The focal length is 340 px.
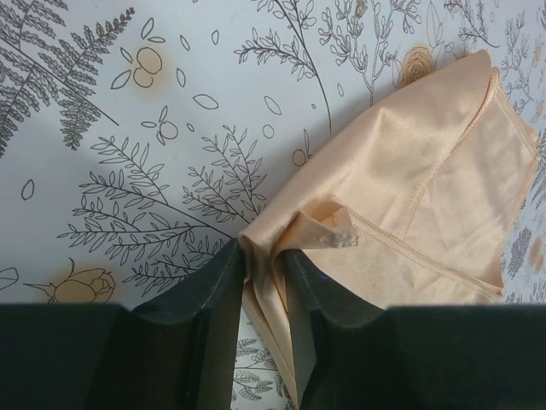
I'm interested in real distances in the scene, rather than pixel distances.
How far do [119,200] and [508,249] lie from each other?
40.9 cm

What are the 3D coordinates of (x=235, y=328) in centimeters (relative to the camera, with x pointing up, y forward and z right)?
(-4.3, 11.9, -1.1)

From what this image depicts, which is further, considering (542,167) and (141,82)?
(542,167)

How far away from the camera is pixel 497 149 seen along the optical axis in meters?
0.286

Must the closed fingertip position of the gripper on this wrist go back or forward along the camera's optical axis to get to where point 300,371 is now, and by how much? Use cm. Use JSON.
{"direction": "back", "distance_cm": 6.0}

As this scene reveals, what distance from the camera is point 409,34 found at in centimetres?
19.0

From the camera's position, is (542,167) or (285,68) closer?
(285,68)

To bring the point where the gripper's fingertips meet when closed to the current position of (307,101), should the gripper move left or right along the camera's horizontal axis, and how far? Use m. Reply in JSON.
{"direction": "right", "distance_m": 0.021}

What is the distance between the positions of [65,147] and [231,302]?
0.073 m

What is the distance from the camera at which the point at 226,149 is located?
0.456 ft

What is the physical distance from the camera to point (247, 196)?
0.150m

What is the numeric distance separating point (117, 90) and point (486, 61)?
21.1 cm

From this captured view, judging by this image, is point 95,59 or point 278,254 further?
point 278,254

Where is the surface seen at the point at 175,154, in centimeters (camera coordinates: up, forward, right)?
(2.0, 12.7, -3.5)

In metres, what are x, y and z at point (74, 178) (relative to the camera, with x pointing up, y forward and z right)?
(0.010, 0.109, -0.063)

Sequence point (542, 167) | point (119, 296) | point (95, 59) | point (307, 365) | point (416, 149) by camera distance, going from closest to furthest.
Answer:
1. point (307, 365)
2. point (95, 59)
3. point (119, 296)
4. point (416, 149)
5. point (542, 167)

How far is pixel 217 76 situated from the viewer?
0.130m

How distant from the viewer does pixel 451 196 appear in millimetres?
256

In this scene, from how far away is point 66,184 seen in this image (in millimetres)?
108

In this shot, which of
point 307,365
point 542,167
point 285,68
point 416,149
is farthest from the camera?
point 542,167

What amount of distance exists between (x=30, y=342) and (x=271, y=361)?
169 mm

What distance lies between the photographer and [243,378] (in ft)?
0.568

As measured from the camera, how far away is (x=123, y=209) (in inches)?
4.73

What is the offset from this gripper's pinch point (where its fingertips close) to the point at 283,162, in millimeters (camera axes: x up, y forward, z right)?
(39, 8, 10)

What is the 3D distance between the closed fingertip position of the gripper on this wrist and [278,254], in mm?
8

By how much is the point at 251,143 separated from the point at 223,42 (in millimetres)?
41

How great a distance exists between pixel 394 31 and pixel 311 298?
167mm
